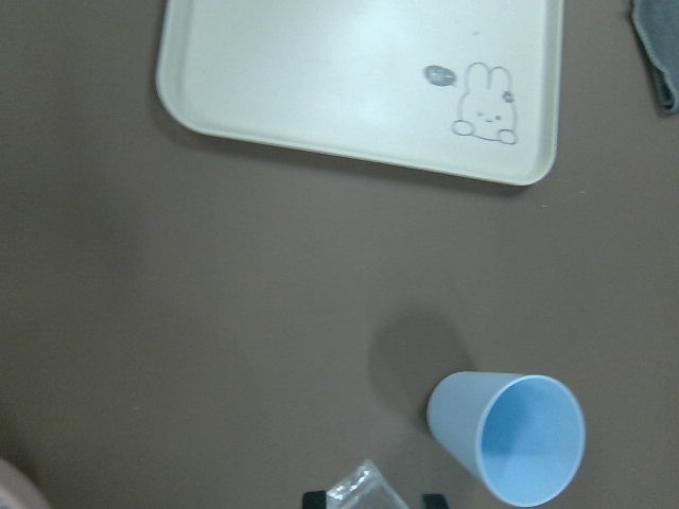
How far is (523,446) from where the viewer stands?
1.115 ft

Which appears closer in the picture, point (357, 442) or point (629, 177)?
point (357, 442)

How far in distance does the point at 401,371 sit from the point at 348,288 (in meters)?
0.073

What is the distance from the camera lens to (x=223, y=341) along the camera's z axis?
323mm

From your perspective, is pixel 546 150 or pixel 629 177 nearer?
pixel 546 150

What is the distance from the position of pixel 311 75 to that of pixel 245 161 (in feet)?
0.263

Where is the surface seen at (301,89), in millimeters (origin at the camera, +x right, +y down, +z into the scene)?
(-27, -119, 350)

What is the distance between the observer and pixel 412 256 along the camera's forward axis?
369 millimetres

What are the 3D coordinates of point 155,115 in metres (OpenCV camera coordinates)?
(-0.119, -0.092, 0.319)

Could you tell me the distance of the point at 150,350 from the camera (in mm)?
309

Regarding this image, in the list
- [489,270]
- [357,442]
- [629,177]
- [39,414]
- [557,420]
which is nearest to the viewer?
[39,414]

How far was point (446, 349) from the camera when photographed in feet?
1.221

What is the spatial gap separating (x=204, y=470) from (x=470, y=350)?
0.208m

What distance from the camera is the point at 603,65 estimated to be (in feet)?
1.441

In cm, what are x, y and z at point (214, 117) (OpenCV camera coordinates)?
(-8.3, -9.4, 32.9)

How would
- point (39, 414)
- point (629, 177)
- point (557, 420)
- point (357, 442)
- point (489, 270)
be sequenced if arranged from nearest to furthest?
point (39, 414)
point (557, 420)
point (357, 442)
point (489, 270)
point (629, 177)

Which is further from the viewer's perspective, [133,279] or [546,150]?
[546,150]

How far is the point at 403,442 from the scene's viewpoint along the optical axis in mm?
357

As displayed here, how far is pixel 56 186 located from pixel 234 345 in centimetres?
14.6

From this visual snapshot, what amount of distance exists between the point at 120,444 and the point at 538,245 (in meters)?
0.337

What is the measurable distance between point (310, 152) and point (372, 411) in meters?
0.190

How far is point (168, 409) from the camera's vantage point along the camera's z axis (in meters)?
0.310

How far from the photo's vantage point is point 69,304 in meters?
0.297
